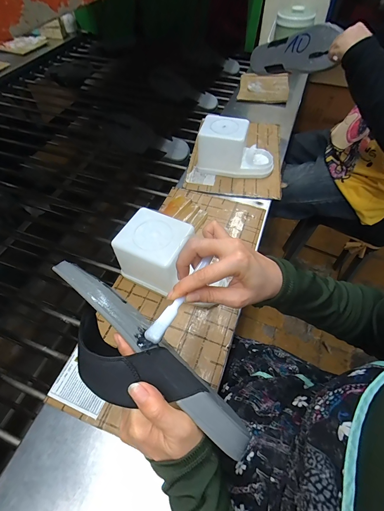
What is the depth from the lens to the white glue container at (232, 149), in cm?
65.7
